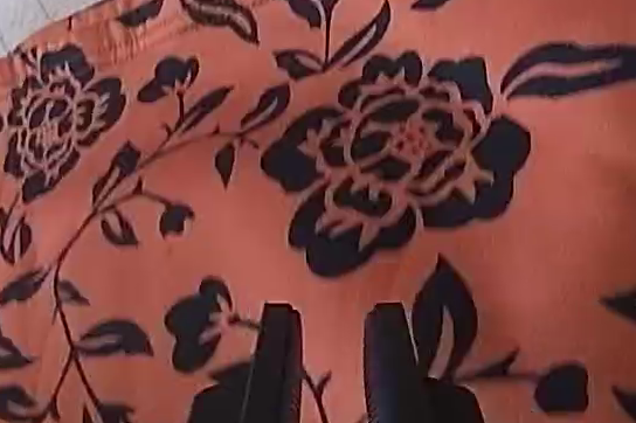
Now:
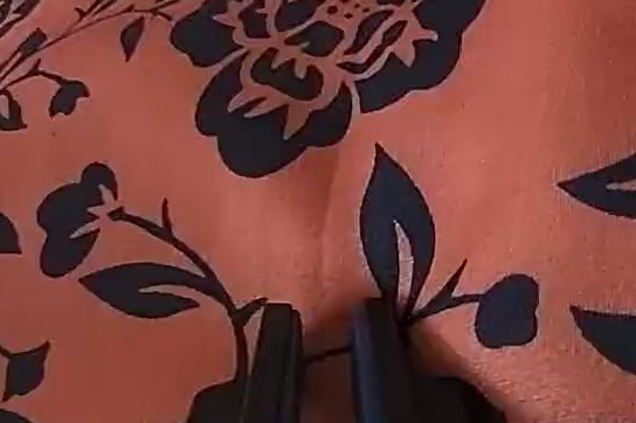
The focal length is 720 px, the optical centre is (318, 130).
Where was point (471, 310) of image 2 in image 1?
[531, 386]
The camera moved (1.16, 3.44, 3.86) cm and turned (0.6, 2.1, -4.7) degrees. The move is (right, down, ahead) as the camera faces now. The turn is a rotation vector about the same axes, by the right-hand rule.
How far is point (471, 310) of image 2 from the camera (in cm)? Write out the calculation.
Match in image 1: (531, 386)
Lens distortion: too large to triangulate
Depth by eye ≈ 10.9 cm
